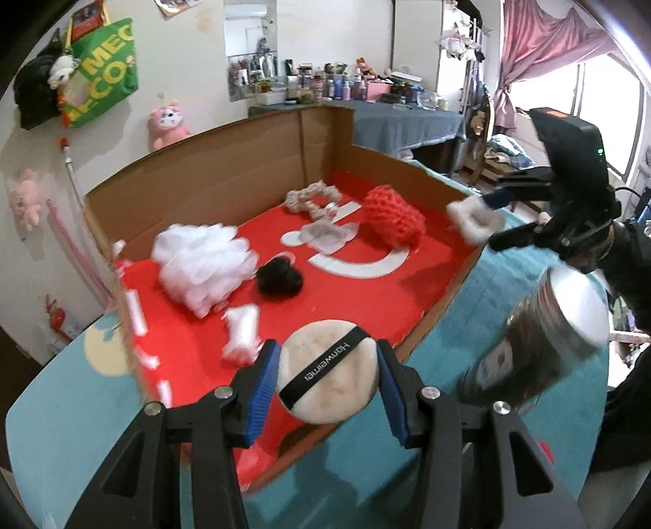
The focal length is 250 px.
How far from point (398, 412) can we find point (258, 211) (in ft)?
1.035

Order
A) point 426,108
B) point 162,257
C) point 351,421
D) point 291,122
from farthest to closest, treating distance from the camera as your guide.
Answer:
point 426,108 > point 291,122 > point 162,257 > point 351,421

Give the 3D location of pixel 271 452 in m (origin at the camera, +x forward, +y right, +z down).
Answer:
(0.134, -0.036, 0.112)

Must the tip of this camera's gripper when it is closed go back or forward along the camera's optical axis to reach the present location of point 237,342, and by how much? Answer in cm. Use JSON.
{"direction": "forward", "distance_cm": 4.3}

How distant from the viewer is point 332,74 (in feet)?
3.389

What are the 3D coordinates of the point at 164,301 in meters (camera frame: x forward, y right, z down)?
(0.205, -0.156, 0.019)

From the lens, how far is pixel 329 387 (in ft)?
0.329

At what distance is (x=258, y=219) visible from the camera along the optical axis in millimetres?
327

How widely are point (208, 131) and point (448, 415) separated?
0.303 metres

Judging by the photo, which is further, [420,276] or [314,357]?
[420,276]

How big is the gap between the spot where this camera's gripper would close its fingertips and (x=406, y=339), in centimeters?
8.5

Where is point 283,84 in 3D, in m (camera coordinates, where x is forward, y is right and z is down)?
(0.955, -0.214, -1.003)

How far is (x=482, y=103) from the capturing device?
1301 millimetres

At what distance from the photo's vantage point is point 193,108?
2.672 ft

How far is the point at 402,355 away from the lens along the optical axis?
6.30 inches

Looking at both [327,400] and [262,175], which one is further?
[262,175]

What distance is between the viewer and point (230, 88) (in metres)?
0.865

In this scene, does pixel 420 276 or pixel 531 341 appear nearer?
pixel 531 341

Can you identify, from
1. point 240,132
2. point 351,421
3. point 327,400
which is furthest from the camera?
point 240,132

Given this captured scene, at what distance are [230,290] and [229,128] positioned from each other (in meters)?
0.182

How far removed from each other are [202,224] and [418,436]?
30.4cm

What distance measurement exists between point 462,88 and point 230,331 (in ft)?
7.376

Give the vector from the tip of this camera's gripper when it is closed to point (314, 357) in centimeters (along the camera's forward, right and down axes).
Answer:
(-1.8, -0.5, 0.0)

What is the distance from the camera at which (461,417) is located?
67 millimetres

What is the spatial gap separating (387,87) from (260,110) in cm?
80.8

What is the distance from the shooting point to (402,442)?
6.6 cm

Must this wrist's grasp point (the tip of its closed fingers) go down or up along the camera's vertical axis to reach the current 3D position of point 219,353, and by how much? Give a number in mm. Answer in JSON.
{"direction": "down", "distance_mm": 26}
